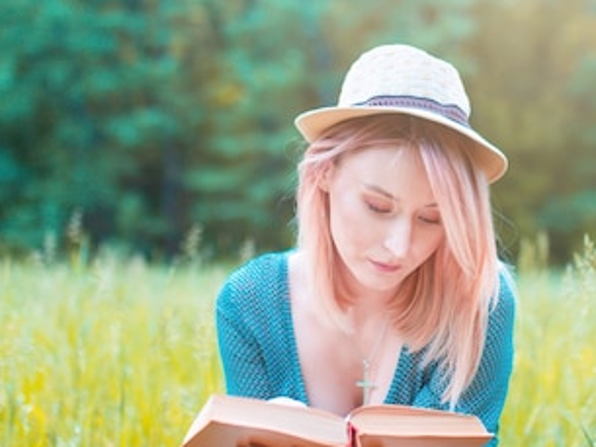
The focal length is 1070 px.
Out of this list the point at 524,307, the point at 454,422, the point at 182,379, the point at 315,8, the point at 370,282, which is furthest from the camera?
the point at 315,8

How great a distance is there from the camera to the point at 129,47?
18136 millimetres

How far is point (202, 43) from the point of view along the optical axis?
18316mm

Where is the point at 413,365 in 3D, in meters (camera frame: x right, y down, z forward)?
(0.23, 0.29, 2.16)

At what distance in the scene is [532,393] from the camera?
335 cm

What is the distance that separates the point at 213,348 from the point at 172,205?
47.5 feet

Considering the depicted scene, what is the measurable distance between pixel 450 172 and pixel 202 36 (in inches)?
657

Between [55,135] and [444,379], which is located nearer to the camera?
[444,379]

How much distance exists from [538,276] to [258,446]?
4.47 meters

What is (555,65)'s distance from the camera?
60.4 feet

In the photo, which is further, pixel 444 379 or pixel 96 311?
pixel 96 311

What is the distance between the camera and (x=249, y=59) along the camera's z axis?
674 inches

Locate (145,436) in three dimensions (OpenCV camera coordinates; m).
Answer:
(-0.42, 0.59, 3.00)

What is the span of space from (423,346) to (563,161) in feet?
55.4

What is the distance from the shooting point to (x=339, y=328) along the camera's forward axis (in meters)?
2.25

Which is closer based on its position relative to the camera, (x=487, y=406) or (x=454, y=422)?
(x=454, y=422)

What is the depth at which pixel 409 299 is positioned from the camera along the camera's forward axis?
222 cm

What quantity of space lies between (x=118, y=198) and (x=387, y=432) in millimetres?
15920

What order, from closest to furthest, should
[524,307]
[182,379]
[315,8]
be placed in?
[182,379] < [524,307] < [315,8]

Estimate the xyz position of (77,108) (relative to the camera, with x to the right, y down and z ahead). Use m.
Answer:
(-3.50, -1.83, 17.50)

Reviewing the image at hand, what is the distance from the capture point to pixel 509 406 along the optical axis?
10.7ft

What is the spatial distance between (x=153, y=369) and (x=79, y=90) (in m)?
14.1

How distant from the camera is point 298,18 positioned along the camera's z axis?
1726 cm
